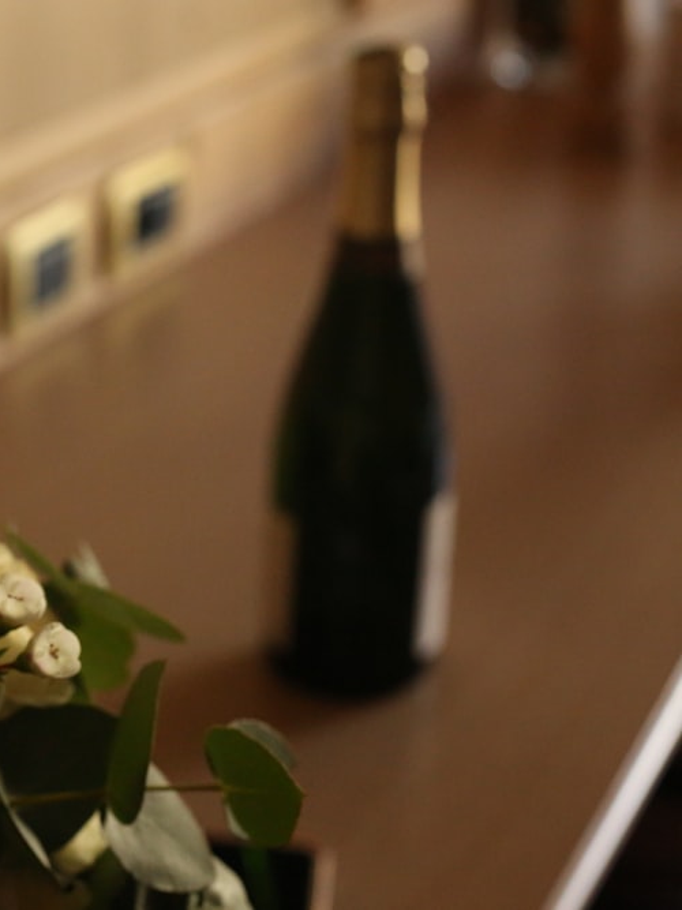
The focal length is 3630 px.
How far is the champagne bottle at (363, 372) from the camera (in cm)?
175.4
